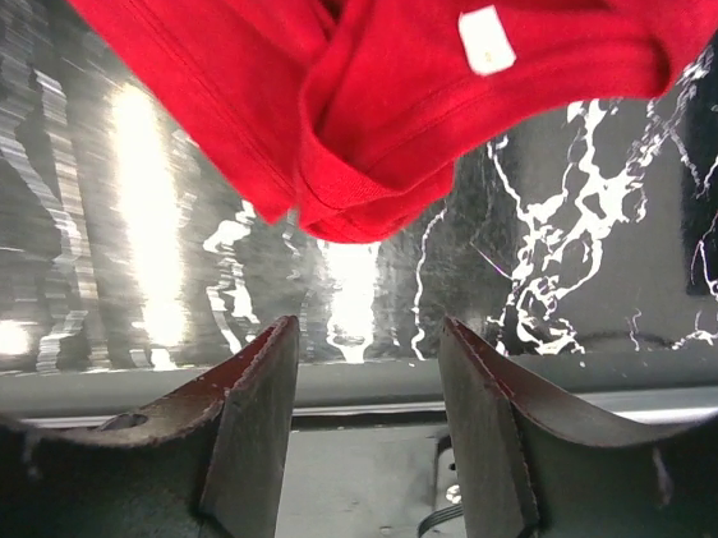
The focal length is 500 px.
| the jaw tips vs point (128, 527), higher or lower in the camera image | higher |
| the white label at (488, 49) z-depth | 21.9 centimeters |
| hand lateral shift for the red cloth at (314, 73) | left by 2.1 centimeters |
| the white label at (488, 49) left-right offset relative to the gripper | right by 5.3 centimeters |
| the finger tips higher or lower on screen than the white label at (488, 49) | lower |
